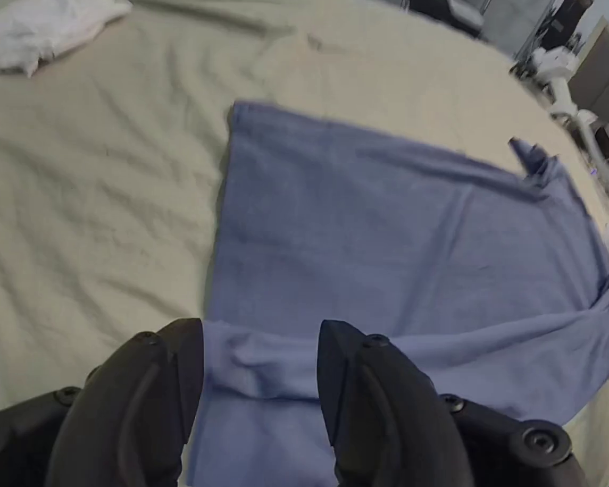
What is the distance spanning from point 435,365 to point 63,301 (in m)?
0.29

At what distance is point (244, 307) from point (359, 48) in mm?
446

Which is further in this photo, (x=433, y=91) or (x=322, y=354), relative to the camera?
(x=433, y=91)

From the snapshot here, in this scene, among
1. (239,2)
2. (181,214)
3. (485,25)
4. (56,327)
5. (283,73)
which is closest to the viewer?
(56,327)

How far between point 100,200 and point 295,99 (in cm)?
23.4

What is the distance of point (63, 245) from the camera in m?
0.18

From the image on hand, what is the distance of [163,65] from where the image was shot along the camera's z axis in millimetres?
288

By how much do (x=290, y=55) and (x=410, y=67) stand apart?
22.9 cm

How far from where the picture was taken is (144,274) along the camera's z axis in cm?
19.2

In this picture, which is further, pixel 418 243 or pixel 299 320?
pixel 418 243

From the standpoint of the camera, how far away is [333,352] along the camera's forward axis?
0.325 ft

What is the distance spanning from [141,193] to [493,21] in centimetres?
365.1

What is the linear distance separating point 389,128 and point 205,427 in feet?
1.14

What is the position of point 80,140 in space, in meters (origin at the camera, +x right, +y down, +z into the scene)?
(-0.210, -0.091, 0.217)

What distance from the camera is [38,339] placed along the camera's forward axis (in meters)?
0.15

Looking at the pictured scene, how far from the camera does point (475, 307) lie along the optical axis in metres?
0.26

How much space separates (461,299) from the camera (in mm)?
262

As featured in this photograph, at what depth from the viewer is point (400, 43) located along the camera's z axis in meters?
0.49

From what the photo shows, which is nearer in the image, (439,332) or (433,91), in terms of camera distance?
(439,332)

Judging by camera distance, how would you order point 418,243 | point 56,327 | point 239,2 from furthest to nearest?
point 239,2 > point 418,243 > point 56,327

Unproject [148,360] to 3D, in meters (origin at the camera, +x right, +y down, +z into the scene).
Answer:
(-0.042, 0.034, 0.073)

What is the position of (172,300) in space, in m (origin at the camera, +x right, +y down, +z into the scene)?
(-0.089, 0.041, 0.192)

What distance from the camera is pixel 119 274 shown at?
0.19 m
